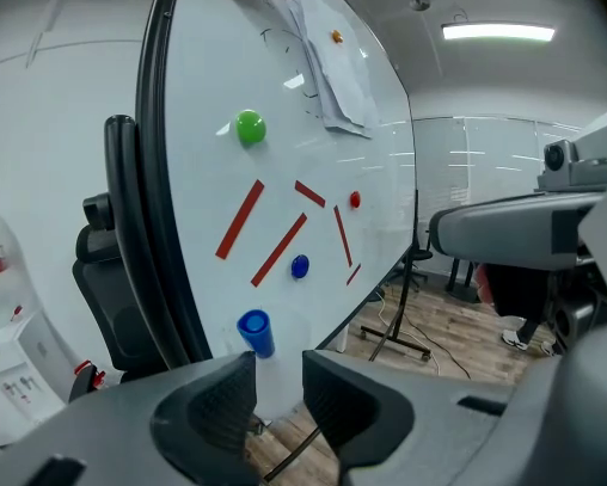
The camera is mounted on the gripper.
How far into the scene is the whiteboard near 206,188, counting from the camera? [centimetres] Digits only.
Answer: 12.6
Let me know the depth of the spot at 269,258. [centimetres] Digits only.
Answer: 18.5
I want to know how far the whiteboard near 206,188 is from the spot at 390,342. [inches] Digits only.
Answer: 66.0
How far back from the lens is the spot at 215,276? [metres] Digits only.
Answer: 0.139
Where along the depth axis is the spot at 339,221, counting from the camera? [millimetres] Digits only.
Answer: 291
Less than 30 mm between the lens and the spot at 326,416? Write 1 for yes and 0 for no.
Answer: 0
